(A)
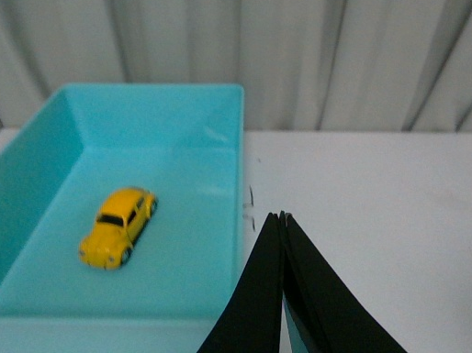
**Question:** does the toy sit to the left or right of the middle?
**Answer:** left

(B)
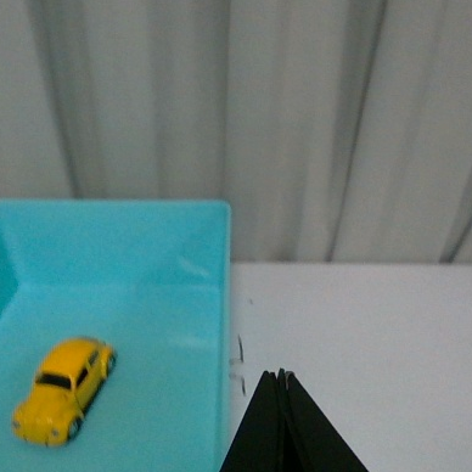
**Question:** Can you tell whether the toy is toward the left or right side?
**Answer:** left

